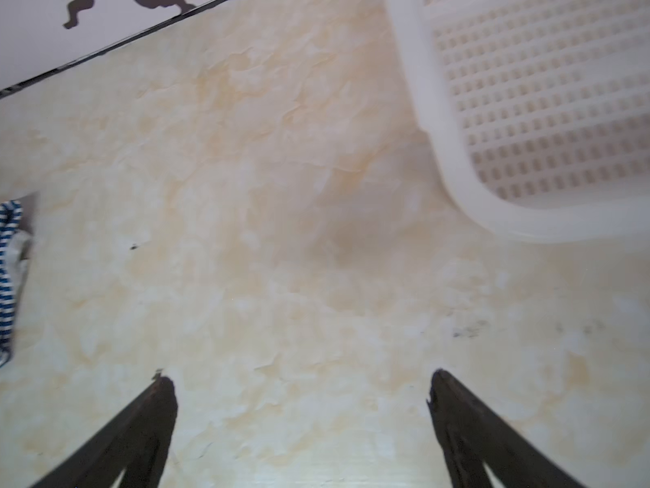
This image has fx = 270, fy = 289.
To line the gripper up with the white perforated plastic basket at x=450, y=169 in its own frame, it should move 7.2 cm to the right and 5.4 cm up.
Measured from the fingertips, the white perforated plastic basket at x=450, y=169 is 11.1 cm away.
